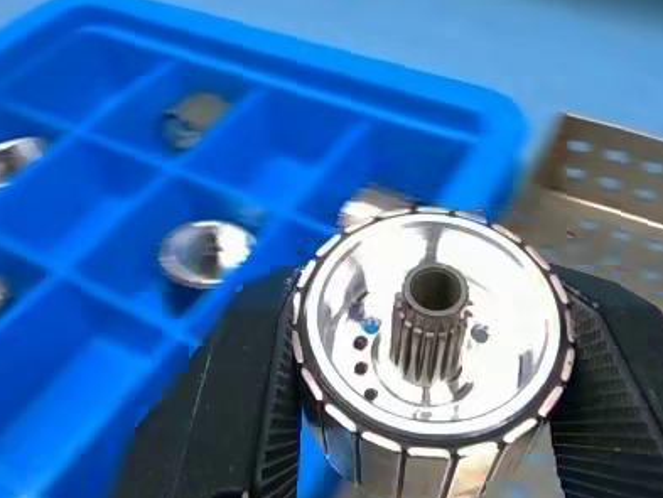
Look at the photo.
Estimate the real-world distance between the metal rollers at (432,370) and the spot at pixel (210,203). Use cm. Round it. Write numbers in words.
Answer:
Nineteen centimetres.
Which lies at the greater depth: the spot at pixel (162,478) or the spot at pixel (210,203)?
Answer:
The spot at pixel (210,203).
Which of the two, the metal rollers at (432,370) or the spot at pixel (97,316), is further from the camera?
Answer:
The spot at pixel (97,316).
